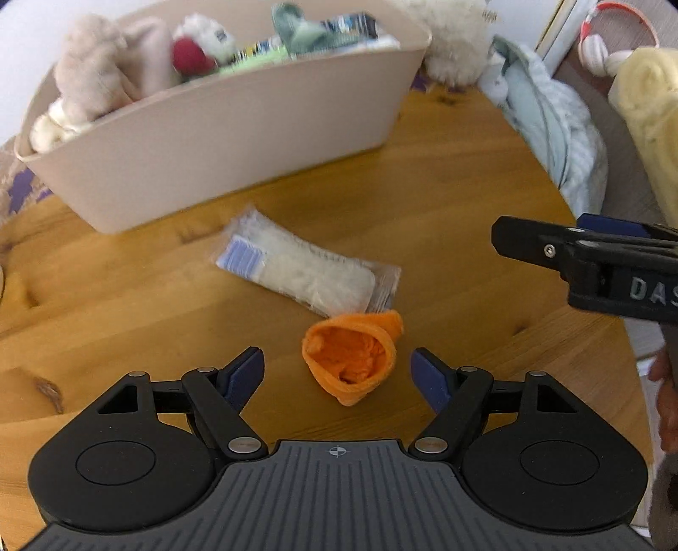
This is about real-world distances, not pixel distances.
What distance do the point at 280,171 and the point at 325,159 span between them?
0.040m

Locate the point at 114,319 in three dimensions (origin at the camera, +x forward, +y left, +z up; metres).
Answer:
(0.197, 0.178, -0.026)

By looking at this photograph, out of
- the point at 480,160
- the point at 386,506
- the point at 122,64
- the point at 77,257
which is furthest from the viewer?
the point at 480,160

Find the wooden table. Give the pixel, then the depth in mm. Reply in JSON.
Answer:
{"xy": [445, 212], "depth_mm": 261}

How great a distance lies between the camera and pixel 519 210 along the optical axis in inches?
10.79

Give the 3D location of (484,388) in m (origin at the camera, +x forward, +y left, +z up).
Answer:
(0.087, -0.044, -0.032)

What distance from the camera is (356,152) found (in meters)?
0.257

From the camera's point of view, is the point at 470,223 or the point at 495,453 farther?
the point at 470,223

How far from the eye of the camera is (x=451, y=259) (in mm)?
247

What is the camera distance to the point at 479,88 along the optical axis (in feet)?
1.113

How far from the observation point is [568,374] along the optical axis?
0.728 feet

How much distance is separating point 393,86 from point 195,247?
190 millimetres

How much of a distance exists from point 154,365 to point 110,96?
18.0 centimetres

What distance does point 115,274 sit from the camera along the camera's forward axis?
0.208m

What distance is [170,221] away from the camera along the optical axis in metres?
0.228

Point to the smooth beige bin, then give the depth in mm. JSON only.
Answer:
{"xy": [220, 140], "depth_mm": 179}

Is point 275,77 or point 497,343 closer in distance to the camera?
point 275,77

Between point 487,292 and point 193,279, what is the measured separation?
0.231 m

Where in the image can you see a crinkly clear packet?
(309, 267)

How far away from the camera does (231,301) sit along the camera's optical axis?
215mm

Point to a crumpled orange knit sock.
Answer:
(352, 360)
